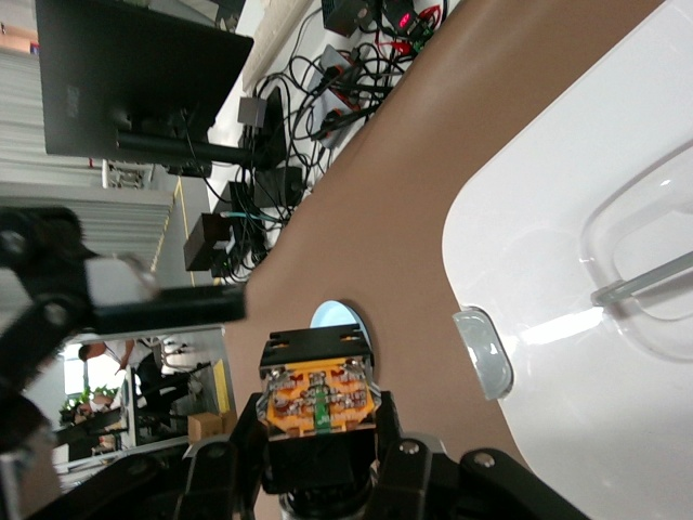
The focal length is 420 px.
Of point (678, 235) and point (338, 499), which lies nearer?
point (338, 499)

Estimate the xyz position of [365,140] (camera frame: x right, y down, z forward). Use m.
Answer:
(0.026, -0.194, 0.671)

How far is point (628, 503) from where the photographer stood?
0.220m

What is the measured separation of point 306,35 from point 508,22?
1.679ft

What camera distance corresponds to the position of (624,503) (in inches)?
8.75

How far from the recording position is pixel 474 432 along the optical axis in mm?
487

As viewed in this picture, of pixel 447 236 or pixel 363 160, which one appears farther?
pixel 363 160

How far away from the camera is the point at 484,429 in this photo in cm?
47.5

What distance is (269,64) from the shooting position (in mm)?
1007

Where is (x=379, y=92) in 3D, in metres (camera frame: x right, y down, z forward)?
(0.047, -0.259, 0.641)

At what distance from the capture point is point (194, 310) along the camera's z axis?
179 mm

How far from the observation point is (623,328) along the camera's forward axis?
22.5 centimetres

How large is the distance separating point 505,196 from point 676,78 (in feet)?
0.354

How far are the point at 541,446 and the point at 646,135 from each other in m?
0.190

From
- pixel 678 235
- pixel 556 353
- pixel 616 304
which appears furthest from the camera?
pixel 556 353

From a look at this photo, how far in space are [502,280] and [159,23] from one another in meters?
0.681

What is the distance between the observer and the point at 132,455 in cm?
11.1

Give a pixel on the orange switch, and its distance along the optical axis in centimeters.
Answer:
[317, 403], 13.1 centimeters
